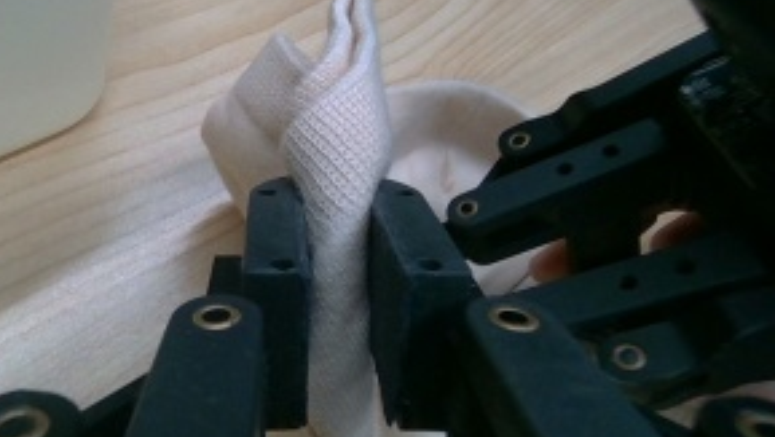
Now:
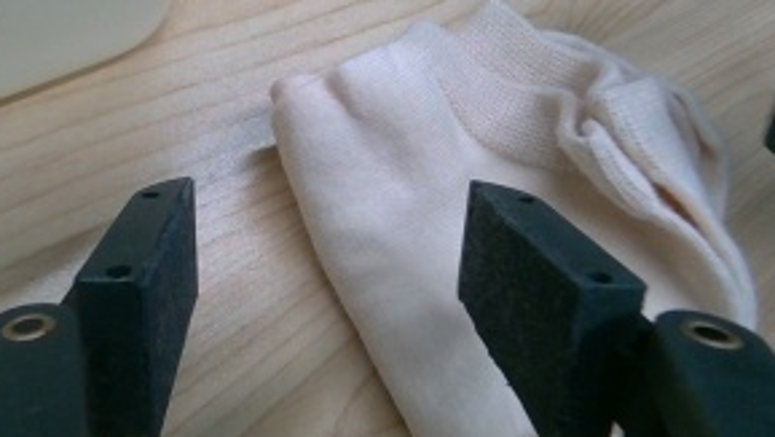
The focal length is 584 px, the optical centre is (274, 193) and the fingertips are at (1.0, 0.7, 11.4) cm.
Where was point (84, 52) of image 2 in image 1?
[33, 129]
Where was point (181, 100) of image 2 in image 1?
[115, 163]
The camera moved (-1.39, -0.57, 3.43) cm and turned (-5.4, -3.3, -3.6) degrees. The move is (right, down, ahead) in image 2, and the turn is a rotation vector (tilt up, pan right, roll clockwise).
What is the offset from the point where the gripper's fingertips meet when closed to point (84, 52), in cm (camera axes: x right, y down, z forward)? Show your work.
Match in image 1: (33, 129)
Lens distortion: small
With the camera's turn undone = (33, 129) rotated by (5.4, 3.3, 3.6) degrees = (74, 61)
Shift in x = 74 - 84 = -10 px
Pixels from centre = 74 - 274 = -200 px
Depth = (focal length * move right - pixels from centre * move ahead) / shift = (584 * (-1.39) - (-200) * 3.43) / (-10) = (-811.76 - (-686)) / (-10) = -125.76 / (-10) = 12.6 cm
Right of the camera = (x - centre x) * depth / focal length = (84 - 274) * 12.6 / 584 = -4.1 cm
Down from the camera = (y - centre y) * depth / focal length = (52 - 193) * 12.6 / 584 = -3.0 cm
Offset = (right, down, depth) - fingertips = (-4.1, -3.0, 12.6) - (1.0, 0.7, 11.4) = (-5.1, -3.7, 1.2) cm
Would the fingertips close on that exact spot? no
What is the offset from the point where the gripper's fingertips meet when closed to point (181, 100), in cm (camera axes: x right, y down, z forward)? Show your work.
Match in image 1: (115, 163)
Lens distortion: small
With the camera's turn undone = (115, 163) rotated by (5.4, 3.3, 3.6) degrees = (153, 99)
Shift in x = 153 - 181 = -28 px
Pixels from centre = 153 - 274 = -121 px
Depth = (focal length * move right - pixels from centre * move ahead) / shift = (584 * (-1.39) - (-121) * 3.43) / (-28) = (-811.76 - (-415.03)) / (-28) = -396.73 / (-28) = 14.2 cm
Right of the camera = (x - centre x) * depth / focal length = (181 - 274) * 14.2 / 584 = -2.3 cm
Down from the camera = (y - centre y) * depth / focal length = (100 - 193) * 14.2 / 584 = -2.3 cm
Offset = (right, down, depth) - fingertips = (-2.3, -2.3, 14.2) - (1.0, 0.7, 11.4) = (-3.3, -3.0, 2.8) cm
Would the fingertips close on that exact spot? no
